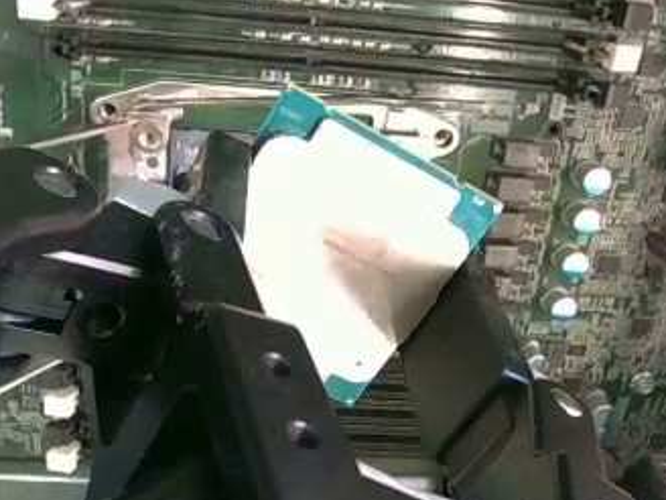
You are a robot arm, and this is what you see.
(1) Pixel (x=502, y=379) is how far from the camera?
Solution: 12.6 cm.
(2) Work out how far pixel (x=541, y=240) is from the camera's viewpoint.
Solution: 25.1 cm.
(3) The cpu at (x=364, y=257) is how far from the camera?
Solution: 14.6 cm.
